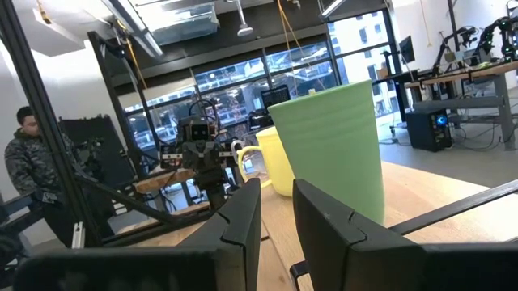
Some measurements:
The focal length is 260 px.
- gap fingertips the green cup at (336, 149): 9 cm
